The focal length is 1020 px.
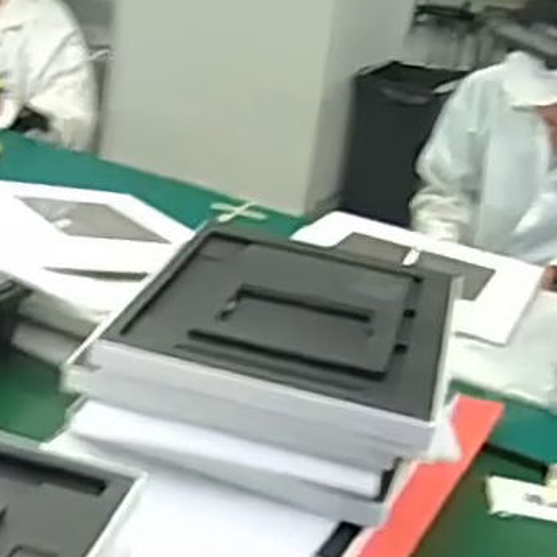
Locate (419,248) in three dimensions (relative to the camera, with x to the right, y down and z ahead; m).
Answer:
(0.190, -0.041, 1.393)

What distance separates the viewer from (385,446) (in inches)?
28.32

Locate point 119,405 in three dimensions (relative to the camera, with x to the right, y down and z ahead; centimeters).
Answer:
(-11.7, 9.2, 74.8)

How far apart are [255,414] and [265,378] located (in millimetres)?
30

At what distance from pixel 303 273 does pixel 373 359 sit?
0.500 feet

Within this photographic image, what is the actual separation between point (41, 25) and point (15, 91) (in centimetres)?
13.9

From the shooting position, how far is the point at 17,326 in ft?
3.405

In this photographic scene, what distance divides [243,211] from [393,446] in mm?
832

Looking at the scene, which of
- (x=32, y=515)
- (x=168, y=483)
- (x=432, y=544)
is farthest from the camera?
(x=432, y=544)

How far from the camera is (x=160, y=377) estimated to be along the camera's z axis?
0.738 meters

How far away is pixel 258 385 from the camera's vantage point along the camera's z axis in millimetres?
731

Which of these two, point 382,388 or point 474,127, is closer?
point 382,388

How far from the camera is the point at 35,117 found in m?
1.708

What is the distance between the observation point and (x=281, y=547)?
71.0cm

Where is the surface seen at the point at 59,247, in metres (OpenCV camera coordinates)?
(-0.231, -0.033, 1.069)

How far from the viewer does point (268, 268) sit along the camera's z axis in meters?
0.909

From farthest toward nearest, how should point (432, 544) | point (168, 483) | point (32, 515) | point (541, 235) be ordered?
point (541, 235)
point (432, 544)
point (168, 483)
point (32, 515)

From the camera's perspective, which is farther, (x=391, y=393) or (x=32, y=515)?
(x=391, y=393)

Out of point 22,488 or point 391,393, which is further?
point 391,393

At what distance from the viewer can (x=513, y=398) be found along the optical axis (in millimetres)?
1085

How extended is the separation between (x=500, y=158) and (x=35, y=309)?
83.5 centimetres

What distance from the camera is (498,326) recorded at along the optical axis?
1.197 metres

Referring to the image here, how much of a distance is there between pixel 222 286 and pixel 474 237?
2.737 ft
